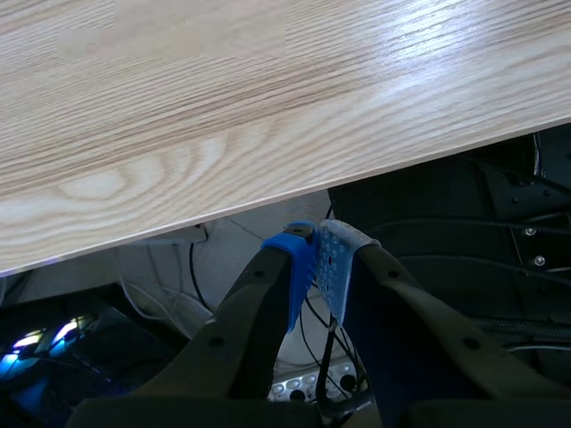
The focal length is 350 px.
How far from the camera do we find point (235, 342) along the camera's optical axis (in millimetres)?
66

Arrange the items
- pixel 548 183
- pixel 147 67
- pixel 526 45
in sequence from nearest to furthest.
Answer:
pixel 526 45, pixel 147 67, pixel 548 183

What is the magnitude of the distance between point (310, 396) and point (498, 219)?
28.76 inches

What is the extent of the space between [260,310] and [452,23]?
0.149m

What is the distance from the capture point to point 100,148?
171 millimetres

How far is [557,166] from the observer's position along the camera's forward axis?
13.75 inches

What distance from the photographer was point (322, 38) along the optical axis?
0.157 meters

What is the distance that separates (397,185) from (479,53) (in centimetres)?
23.9

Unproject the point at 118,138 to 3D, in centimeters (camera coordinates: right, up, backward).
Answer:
(-8.3, 4.0, -17.0)

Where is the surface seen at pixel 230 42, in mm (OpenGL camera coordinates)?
(-27, 84, -163)

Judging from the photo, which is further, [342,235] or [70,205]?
[70,205]

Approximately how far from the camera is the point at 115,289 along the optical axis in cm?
96.7

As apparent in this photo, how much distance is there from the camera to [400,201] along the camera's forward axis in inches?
14.96

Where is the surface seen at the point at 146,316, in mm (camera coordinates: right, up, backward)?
(-383, -258, -946)

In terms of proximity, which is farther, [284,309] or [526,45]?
[526,45]

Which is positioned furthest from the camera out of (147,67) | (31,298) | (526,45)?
(31,298)

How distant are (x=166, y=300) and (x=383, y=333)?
0.996 metres

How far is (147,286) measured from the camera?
3.285 feet

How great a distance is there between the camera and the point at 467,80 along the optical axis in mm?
148

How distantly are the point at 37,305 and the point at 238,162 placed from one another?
1.023m

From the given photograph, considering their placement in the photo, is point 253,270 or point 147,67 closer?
point 253,270

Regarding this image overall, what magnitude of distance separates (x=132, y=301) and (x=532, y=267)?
928 millimetres

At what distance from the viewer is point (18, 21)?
180 millimetres
